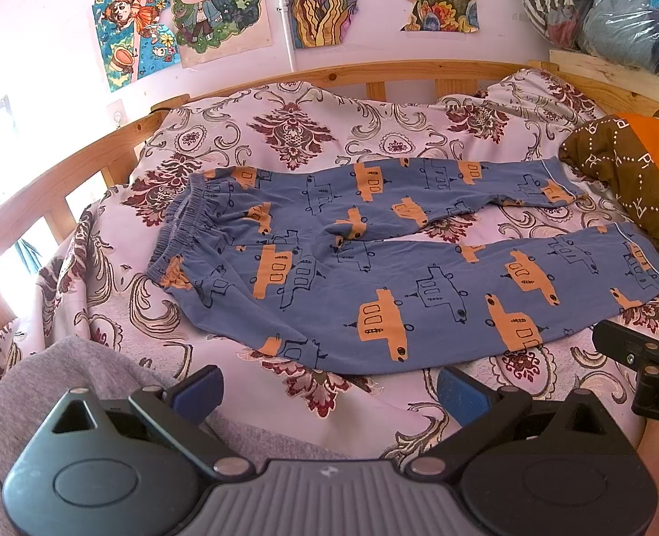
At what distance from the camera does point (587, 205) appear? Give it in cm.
The camera is 41.2 cm from point (587, 205).
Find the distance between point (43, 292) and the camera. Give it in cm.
It's about 27.4 cm away.
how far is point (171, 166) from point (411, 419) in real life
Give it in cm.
roughly 49.4 cm
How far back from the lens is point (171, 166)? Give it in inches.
Somewhere near 19.0 in.
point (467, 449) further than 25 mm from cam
Yes
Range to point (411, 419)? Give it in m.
It's roughly 0.217 m from the lens.
